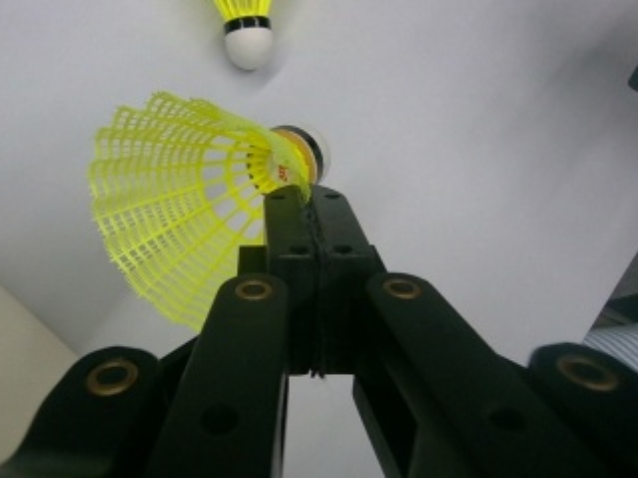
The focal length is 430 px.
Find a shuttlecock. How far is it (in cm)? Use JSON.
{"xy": [248, 34], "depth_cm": 23.0}
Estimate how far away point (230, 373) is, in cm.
6.0
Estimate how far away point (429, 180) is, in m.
0.262
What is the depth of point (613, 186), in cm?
27.9
